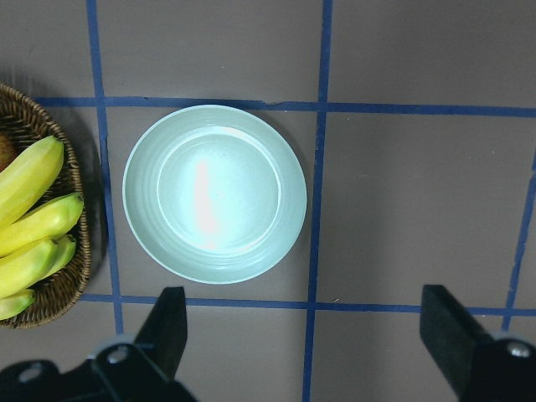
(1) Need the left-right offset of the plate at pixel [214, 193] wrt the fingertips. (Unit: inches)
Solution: 3.3 inches to the left
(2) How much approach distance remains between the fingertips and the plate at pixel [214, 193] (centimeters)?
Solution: 28.0 centimeters
